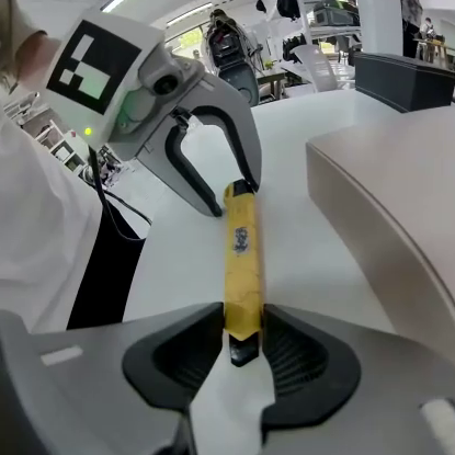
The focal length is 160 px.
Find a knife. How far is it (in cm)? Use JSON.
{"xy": [242, 266], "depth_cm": 12.1}
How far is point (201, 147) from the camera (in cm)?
32.7
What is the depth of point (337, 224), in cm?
12.6
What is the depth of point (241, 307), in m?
0.11
